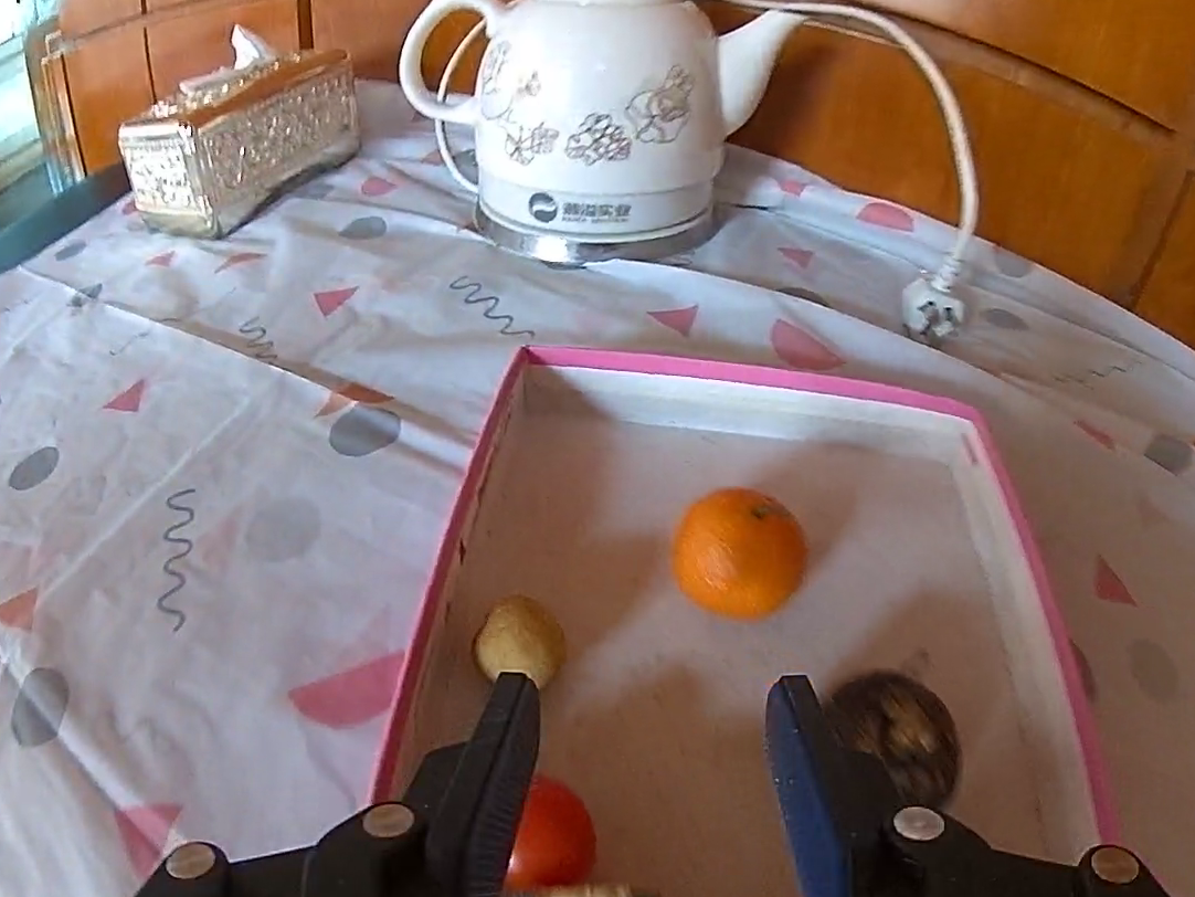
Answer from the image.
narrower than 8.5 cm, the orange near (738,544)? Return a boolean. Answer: True
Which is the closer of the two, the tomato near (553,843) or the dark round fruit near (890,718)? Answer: The tomato is nearer the lens.
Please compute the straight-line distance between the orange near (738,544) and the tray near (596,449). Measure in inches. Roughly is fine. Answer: They're about 3 in apart.
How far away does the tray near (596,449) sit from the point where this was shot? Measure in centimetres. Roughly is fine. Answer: It's about 25 cm away.
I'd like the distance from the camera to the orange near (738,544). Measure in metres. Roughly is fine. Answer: The depth is 0.19 m.
